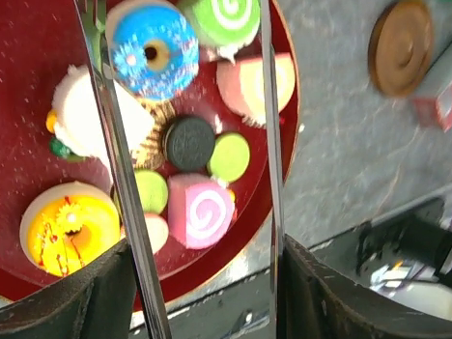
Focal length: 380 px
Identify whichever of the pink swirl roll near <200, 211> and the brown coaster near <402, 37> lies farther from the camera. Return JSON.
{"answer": "brown coaster"}
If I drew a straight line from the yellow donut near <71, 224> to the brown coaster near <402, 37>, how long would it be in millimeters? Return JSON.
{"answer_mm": 408}
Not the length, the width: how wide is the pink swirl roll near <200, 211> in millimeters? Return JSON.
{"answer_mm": 55}
